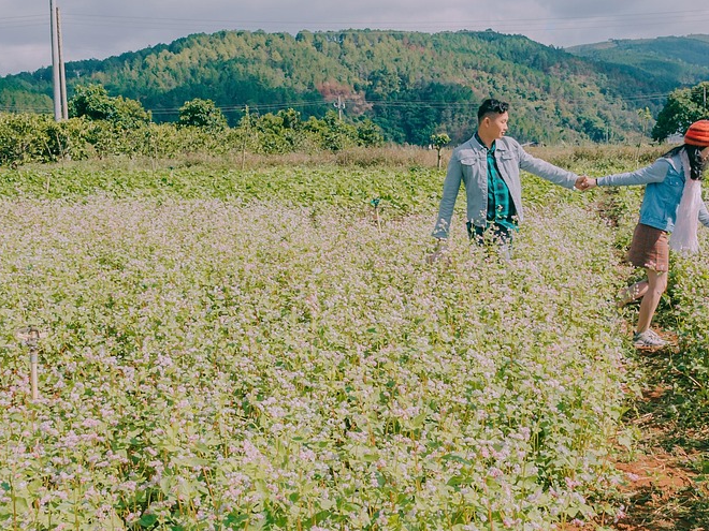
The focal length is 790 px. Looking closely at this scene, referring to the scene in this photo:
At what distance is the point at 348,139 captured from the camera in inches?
2649

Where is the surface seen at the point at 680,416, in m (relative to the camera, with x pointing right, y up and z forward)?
(2.61, -1.21, 6.16)

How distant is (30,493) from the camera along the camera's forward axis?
10.1 ft

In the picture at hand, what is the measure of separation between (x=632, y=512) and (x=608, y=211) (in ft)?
48.9

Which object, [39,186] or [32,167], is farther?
[32,167]

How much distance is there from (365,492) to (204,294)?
4672mm

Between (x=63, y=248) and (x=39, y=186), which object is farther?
(x=39, y=186)

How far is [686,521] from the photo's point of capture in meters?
4.65

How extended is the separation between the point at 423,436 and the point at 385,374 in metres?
1.49

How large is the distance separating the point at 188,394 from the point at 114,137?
109ft

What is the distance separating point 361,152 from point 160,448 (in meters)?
31.7

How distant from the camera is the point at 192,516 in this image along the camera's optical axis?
322cm

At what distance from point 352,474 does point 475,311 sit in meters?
2.85

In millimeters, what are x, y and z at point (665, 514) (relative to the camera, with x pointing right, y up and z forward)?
(1913, -1533, 4732)

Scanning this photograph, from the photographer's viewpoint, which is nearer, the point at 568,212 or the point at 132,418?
the point at 132,418

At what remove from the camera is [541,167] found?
8362mm

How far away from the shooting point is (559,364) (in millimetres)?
5186

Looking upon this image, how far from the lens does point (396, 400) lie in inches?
175

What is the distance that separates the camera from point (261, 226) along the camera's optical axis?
11419 millimetres

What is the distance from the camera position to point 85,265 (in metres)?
8.85

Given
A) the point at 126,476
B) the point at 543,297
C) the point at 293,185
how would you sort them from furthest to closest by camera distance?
the point at 293,185 > the point at 543,297 > the point at 126,476

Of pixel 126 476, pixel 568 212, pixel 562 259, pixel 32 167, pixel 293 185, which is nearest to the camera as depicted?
pixel 126 476

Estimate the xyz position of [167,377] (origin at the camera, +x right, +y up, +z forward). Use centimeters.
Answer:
(-124, -74, 531)
